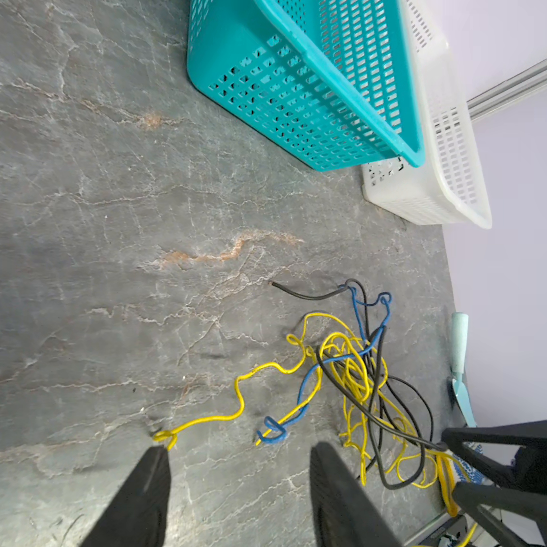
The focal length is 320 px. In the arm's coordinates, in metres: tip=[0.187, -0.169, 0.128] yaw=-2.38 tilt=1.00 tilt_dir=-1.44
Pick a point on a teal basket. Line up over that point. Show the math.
Teal basket: pixel (281, 94)
Spot straight below the gripper: (87, 429)
Gap right in the picture ≈ 0.103 m
Gap up in the picture ≈ 0.232 m
Picture right, in the arm's axes = (cos(yaw), sin(yaw)) = (cos(-2.38), sin(-2.38)) = (-0.724, -0.690)
Picture up, in the arm's axes = (-sin(yaw), cos(yaw)) = (0.690, -0.724)
Move = gap right × picture right + gap up × picture up = 0.103 × (-0.724, -0.690) + 0.232 × (0.690, -0.724) = (0.086, -0.239) m
Goal = tip + move = (0.187, -0.169) + (0.086, -0.239) = (0.273, -0.408) m
Length of the move = √(0.086² + (-0.239)²) = 0.254 m
Lined up already (within 0.02 m)? 0.254 ≥ 0.02, so no
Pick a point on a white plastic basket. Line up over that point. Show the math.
White plastic basket: pixel (436, 193)
Spot straight below the gripper: (87, 429)
Gap right in the picture ≈ 0.338 m
Gap up in the picture ≈ 0.222 m
Picture right, in the arm's axes = (cos(yaw), sin(yaw)) = (cos(-2.38), sin(-2.38)) = (-0.724, -0.690)
Picture up, in the arm's axes = (-sin(yaw), cos(yaw)) = (0.690, -0.724)
Move = gap right × picture right + gap up × picture up = 0.338 × (-0.724, -0.690) + 0.222 × (0.690, -0.724) = (-0.092, -0.394) m
Goal = tip + move = (0.187, -0.169) + (-0.092, -0.394) = (0.095, -0.563) m
Length of the move = √((-0.092)² + (-0.394)²) = 0.405 m
Lined up already (within 0.02 m)? 0.405 ≥ 0.02, so no
